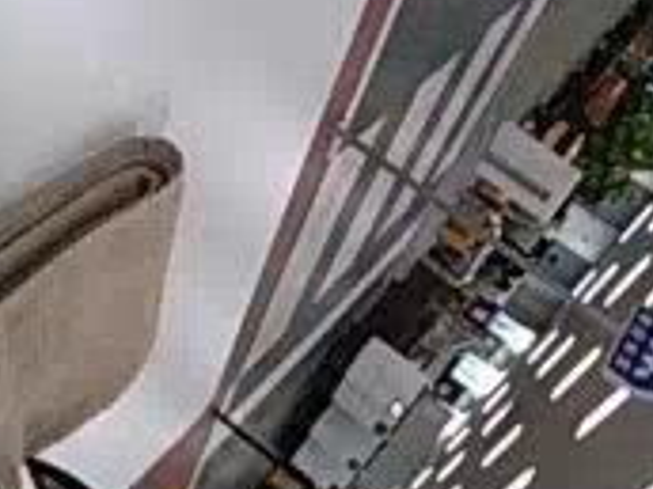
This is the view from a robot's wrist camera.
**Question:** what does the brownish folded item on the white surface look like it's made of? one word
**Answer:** fabric

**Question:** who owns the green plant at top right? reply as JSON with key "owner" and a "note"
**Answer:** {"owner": null, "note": "can't tell ownership from a photo"}

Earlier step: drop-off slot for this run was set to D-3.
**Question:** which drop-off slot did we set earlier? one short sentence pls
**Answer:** The drop-off slot was set to D-3.

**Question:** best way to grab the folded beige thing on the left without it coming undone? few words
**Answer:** pinch all layers together, lift slowly

**Question:** How far off is the towel near (x=62, y=308) from the spot at pixel (x=267, y=297)? (in cm) Digits only.
**Answer:** 431

**Question:** camera to the towel near (x=62, y=308) distance pls
(in cm) Digits only.
**Answer:** 43

